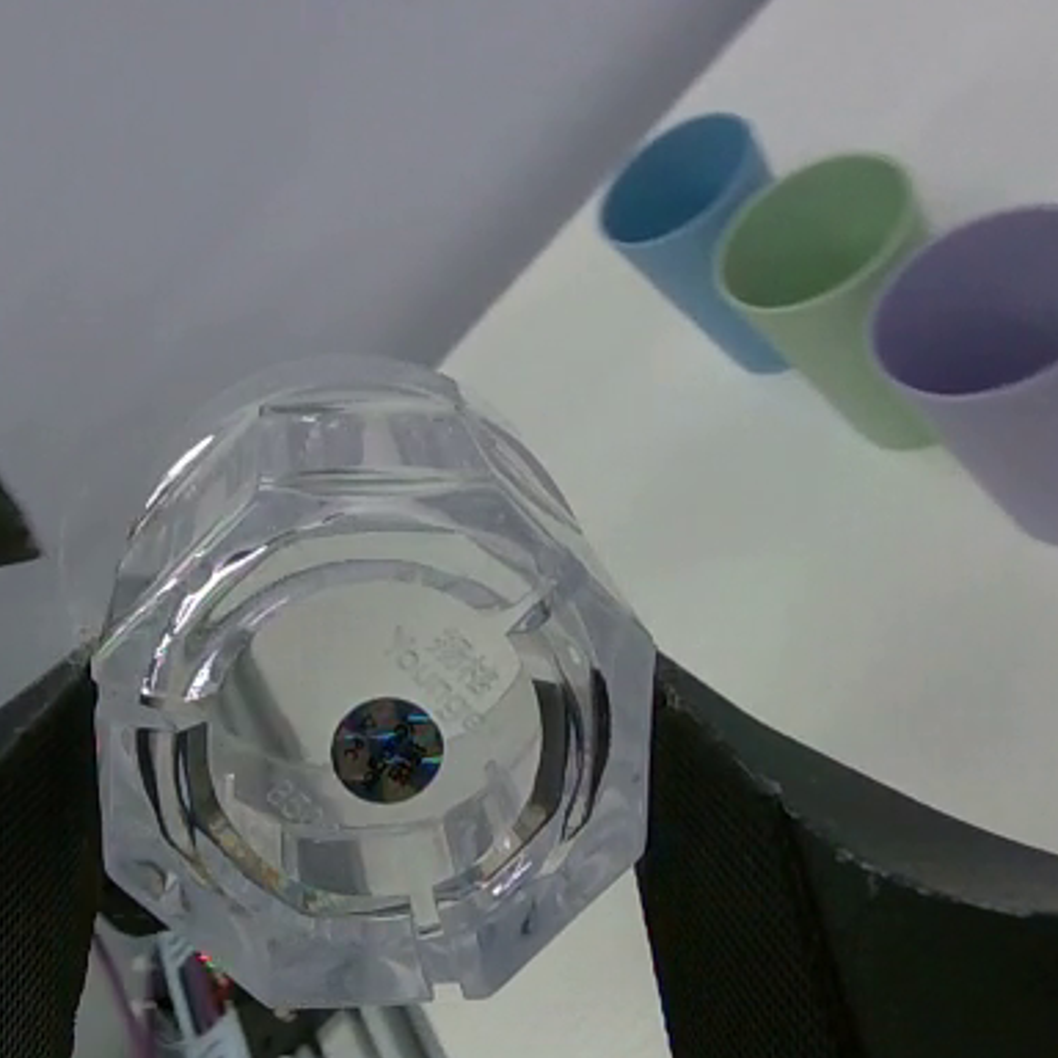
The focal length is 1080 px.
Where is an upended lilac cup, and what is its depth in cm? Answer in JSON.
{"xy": [1009, 329], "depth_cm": 42.8}
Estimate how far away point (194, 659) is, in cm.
12.6
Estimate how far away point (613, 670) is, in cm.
12.6
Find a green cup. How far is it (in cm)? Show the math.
Pixel: (819, 241)
Opposite edges: (816, 165), (828, 401)
Span in the image = sqrt((828 - 816)^2 + (401 - 165)^2) = 236 px
Physical span ≈ 10.7 cm
Distance = focal length * physical span / span in the image = 1080 * 10.7 / 236 = 49.0 cm
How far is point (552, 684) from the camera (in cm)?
12.5
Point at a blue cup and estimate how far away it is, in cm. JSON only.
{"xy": [673, 199], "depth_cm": 58.7}
